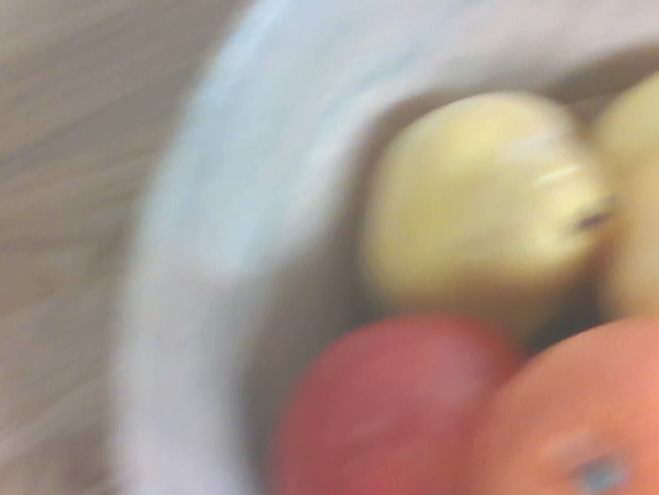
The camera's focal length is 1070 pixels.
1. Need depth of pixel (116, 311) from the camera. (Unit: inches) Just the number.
16.1
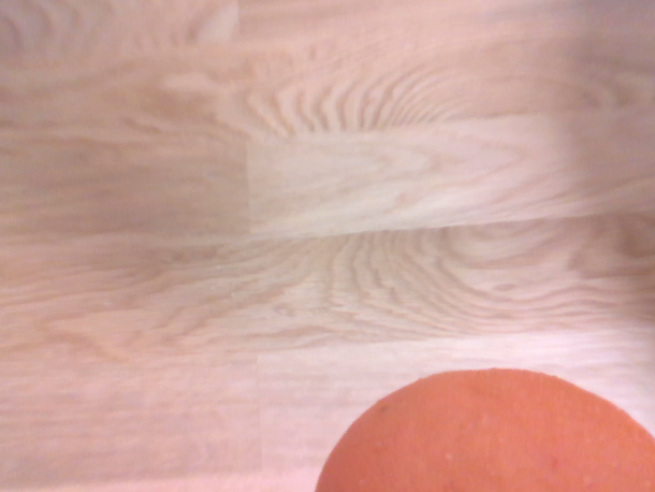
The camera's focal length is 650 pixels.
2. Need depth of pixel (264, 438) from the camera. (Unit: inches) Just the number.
11.6
